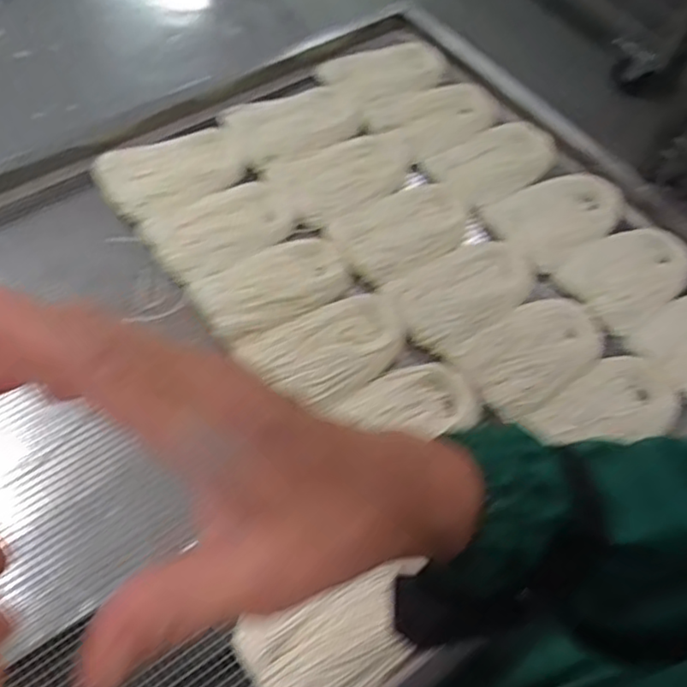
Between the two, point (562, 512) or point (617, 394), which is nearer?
point (562, 512)

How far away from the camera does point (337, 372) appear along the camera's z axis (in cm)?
56.2

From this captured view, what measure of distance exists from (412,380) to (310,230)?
0.615 ft

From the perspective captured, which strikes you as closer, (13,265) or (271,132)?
(13,265)

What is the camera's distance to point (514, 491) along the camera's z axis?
0.24m

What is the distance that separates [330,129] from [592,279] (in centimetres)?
30.3

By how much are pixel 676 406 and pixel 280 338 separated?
348 mm

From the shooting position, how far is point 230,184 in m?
0.68

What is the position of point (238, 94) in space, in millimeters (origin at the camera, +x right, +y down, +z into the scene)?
(-121, -276, 804)

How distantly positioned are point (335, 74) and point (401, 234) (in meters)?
0.25

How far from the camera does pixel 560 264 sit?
2.178 ft

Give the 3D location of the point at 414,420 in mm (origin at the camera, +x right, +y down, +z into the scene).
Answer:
(58, 65, 550)

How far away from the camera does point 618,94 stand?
8.352ft

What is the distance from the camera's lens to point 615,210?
2.413 ft

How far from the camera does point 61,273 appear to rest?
24.35 inches

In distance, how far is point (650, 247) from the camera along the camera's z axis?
71.9 centimetres

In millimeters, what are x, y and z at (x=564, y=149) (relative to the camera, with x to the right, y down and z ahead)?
(236, -203, 782)

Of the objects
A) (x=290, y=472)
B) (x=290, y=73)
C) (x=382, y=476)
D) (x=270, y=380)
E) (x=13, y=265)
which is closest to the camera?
(x=290, y=472)

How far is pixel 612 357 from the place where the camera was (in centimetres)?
62.1

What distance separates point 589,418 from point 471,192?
0.888ft

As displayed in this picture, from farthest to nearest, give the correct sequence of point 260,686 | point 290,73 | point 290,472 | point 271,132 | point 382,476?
1. point 290,73
2. point 271,132
3. point 260,686
4. point 382,476
5. point 290,472

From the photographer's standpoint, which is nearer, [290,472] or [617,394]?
[290,472]

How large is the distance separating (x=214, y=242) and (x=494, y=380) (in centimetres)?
28.2
